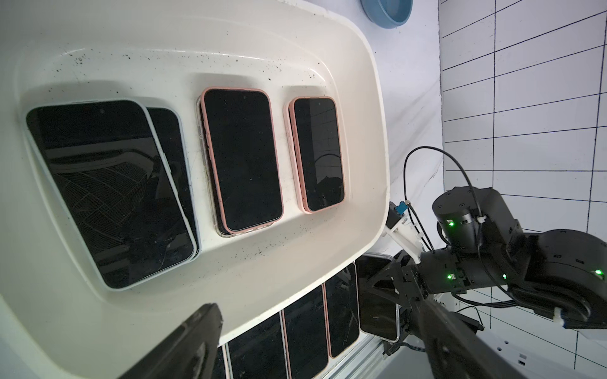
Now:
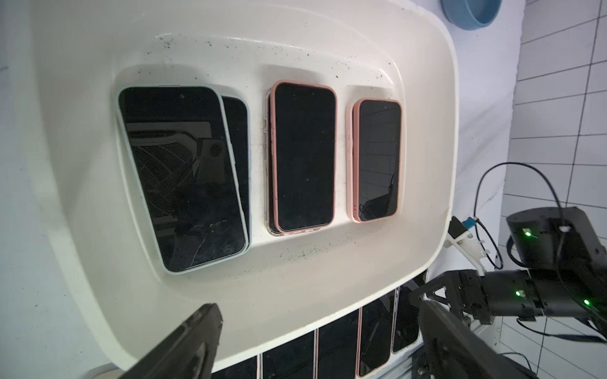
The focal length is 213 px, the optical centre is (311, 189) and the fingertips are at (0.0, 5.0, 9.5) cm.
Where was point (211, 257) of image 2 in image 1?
[158, 268]
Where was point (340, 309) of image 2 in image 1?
[294, 294]
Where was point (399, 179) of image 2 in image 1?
[343, 169]
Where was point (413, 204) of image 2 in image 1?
[359, 190]
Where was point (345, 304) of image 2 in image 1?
[299, 288]
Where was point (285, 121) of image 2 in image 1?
[219, 125]
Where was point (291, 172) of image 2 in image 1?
[232, 173]
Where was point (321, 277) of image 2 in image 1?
[277, 270]
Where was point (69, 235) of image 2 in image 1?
out of view
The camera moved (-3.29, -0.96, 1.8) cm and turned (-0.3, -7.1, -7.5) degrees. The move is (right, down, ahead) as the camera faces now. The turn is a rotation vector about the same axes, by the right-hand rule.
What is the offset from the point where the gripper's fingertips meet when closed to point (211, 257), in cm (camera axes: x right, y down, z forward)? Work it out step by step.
In image 1: (158, 268)
Lens distortion: small
With the camera's turn undone = (158, 268) rotated by (0.3, 7.1, 7.5) degrees = (187, 243)
Shift in x = 187 − 211 = -24 px
Pixels from centre = 187 − 311 = -124 px
Depth = (focal length × move right − pixels from centre × move ahead) / shift = (213 × (-3.29) − (-124) × 1.8) / (-24) = (-700.77 − (-223.2)) / (-24) = -477.57 / (-24) = 19.9 cm
Right of the camera ≈ -9.3 cm
Down from the camera ≈ 6.0 cm
From the fingertips = (right, down, depth) − fingertips = (-9.3, 6.0, 19.9) − (0.0, 5.0, 9.5) = (-9.3, 1.0, 10.4) cm
Between the fingers? no
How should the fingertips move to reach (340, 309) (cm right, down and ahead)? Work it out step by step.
In image 1: (294, 294)
Lens distortion: small
With the camera's turn undone = (294, 294) rotated by (0.3, 7.1, 7.5) degrees = (307, 291)
Shift in x = 307 − 340 = -33 px
Pixels from centre = 307 − 311 = -4 px
Depth = (focal length × move right − pixels from centre × move ahead) / shift = (213 × (-3.29) − (-4) × 1.8) / (-33) = (-700.77 − (-7.2)) / (-33) = -693.57 / (-33) = 21.0 cm
Right of the camera ≈ 2.9 cm
Down from the camera ≈ 11.1 cm
From the fingertips = (right, down, depth) − fingertips = (2.9, 11.1, 21.0) − (0.0, 5.0, 9.5) = (2.9, 6.1, 11.5) cm
Between the fingers? no
